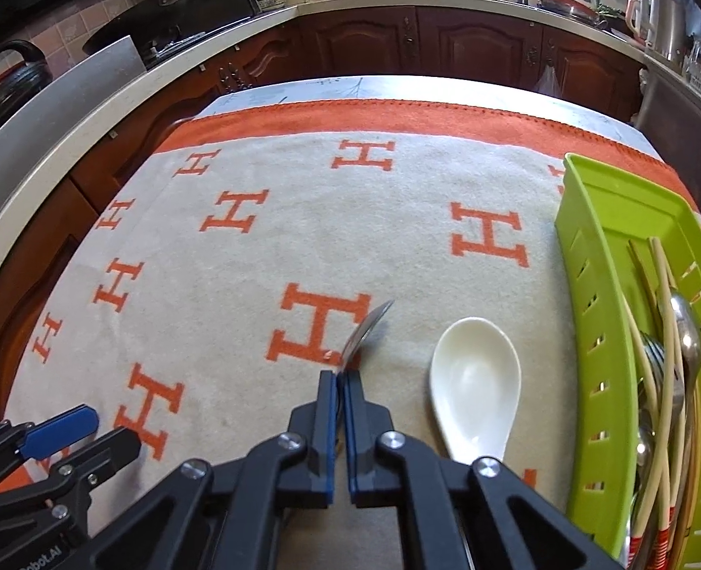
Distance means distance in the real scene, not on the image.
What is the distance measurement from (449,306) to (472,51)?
908 mm

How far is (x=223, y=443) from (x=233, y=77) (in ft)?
2.272

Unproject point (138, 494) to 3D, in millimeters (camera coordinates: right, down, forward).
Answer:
(-112, 110, 107)

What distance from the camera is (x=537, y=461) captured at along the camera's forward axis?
10.0cm

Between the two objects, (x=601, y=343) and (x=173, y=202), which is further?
(x=173, y=202)

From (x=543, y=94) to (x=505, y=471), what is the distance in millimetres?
1008

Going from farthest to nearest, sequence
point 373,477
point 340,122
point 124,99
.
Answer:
point 124,99 > point 340,122 > point 373,477

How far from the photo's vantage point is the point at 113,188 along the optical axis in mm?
347

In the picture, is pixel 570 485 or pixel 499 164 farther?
pixel 499 164

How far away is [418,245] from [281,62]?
819 mm

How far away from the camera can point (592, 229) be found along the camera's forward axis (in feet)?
0.364

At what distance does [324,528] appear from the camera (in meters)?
0.098

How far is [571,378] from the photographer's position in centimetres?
11.7

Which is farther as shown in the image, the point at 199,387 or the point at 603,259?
the point at 199,387

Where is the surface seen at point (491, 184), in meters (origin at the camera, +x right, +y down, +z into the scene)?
(0.100, -0.071, 0.195)

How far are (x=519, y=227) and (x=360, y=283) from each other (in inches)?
4.22

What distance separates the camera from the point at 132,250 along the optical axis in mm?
213

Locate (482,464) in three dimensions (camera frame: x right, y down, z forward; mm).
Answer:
(35, 46, 66)

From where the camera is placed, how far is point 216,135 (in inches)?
11.93

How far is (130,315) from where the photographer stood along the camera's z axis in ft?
0.571

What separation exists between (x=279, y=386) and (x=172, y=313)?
8.9 centimetres

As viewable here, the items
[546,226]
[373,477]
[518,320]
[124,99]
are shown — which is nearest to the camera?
[373,477]

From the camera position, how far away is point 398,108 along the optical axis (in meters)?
0.275
